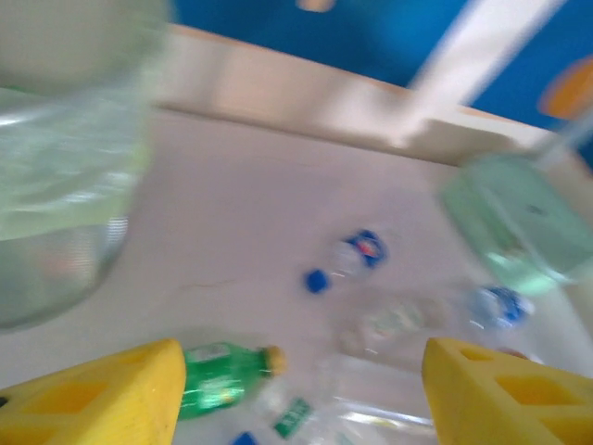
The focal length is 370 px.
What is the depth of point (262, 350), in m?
0.377
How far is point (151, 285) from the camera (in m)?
0.412
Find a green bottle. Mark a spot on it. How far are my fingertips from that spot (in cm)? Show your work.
Where the fingertips would meet: pixel (303, 357), depth ~ 9.4 cm
Green bottle: pixel (218, 375), depth ~ 32.7 cm
Forward = object depth - fingertip depth = 32.7 - 9.4 = 23.3 cm
Right of the fingertips ~ -7.3 cm
Down from the fingertips ~ 10.4 cm
Distance = sqrt(forward**2 + right**2 + down**2) = sqrt(23.3**2 + (-7.3)**2 + 10.4**2) = 26.5 cm
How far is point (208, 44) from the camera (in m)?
0.525
